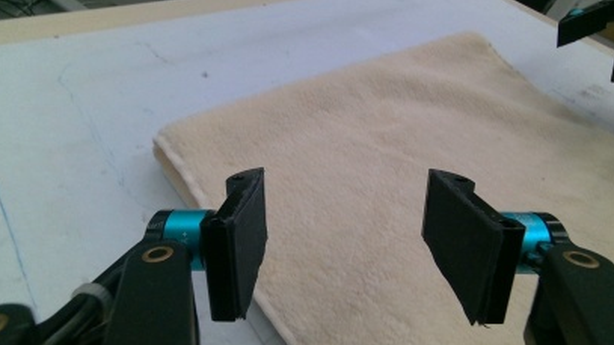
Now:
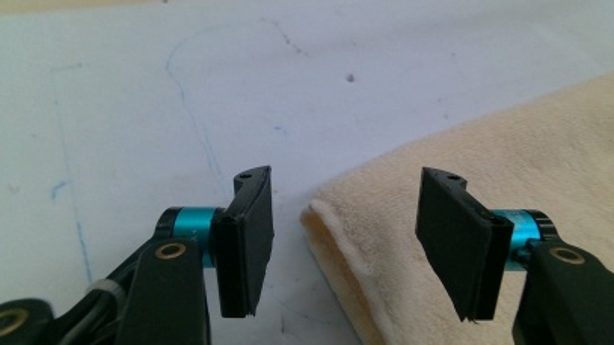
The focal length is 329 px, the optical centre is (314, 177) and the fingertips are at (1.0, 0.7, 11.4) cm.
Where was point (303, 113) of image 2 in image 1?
[167, 99]
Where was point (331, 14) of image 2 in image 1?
[193, 34]
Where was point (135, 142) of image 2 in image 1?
[34, 128]
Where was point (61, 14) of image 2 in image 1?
out of view
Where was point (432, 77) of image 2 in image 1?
[268, 68]
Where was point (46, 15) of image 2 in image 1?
out of view
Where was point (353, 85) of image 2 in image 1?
[207, 79]
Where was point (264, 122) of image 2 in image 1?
[136, 107]
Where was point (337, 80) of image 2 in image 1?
[194, 77]
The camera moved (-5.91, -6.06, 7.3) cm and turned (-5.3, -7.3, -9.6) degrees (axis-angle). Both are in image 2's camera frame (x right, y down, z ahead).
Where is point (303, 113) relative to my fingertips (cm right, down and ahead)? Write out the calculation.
In image 1: (167, 99)
Lens distortion: small
Without the rotation = (167, 99) rotated by (5.3, 7.3, 9.6) degrees = (228, 51)
Parallax in x = 228 - 303 = -75 px
Pixels from centre = 228 - 314 = -86 px
Depth = (focal length × move right - pixels from centre × move ahead) / parallax = (329 × (-5.91) - (-86) × 7.3) / (-75) = (-1944.39 - (-627.8)) / (-75) = -1316.59 / (-75) = 17.6 cm
Right of the camera = (x - centre x) × depth / focal length = (303 - 314) × 17.6 / 329 = -0.6 cm
Down from the camera = (y - centre y) × depth / focal length = (113 - 177) × 17.6 / 329 = -3.4 cm
Offset = (right, down, depth) - fingertips = (-0.6, -3.4, 17.6) - (1.0, 0.7, 11.4) = (-1.6, -4.1, 6.2) cm
Would the fingertips close on that exact spot? no
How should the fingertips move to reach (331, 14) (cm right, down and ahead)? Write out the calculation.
In image 1: (193, 34)
Lens distortion: small
Without the rotation = (193, 34) rotated by (5.3, 7.3, 9.6) degrees = (262, -13)
Parallax in x = 262 - 331 = -69 px
Pixels from centre = 262 - 314 = -52 px
Depth = (focal length × move right - pixels from centre × move ahead) / parallax = (329 × (-5.91) - (-52) × 7.3) / (-69) = (-1944.39 - (-379.6)) / (-69) = -1564.79 / (-69) = 22.7 cm
Right of the camera ≈ 1.2 cm
Down from the camera ≈ -11.5 cm
Offset = (right, down, depth) - fingertips = (1.2, -11.5, 22.7) - (1.0, 0.7, 11.4) = (0.2, -12.2, 11.3) cm
Would the fingertips close on that exact spot? no
